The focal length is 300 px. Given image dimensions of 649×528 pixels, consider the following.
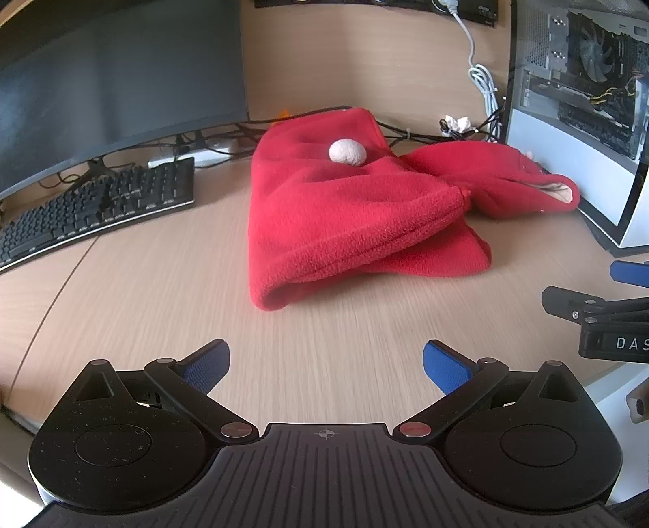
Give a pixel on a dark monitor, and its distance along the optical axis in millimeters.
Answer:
(113,81), 312 millimeters

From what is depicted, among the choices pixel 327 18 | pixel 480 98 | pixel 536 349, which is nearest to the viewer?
pixel 536 349

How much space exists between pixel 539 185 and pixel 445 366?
34.3 centimetres

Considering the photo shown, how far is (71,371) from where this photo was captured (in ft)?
0.59

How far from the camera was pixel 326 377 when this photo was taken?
189 mm

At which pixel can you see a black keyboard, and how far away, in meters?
[97,211], 0.321 meters

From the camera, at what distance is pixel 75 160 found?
1.161 feet

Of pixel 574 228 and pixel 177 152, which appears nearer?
pixel 574 228

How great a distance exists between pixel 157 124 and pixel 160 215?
6.06 inches

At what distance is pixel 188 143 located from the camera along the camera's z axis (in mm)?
461

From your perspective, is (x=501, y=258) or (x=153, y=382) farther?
(x=501, y=258)

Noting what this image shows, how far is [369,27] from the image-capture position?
0.40m

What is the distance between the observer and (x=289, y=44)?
0.41 m

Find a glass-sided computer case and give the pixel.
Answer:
[575,101]

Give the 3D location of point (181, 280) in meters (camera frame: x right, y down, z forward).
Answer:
(-0.133, 0.006, 0.262)

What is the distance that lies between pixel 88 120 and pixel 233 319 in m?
0.42

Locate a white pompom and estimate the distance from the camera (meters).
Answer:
(347,152), 0.329 meters

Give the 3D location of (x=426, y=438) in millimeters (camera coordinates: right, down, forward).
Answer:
(22, 36, 59)

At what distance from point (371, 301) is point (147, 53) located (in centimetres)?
45.9

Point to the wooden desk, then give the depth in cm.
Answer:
(162, 293), 25.0 cm

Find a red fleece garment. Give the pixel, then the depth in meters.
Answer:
(345, 215), 0.224 meters

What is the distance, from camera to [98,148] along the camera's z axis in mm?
362

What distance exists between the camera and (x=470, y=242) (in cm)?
24.7
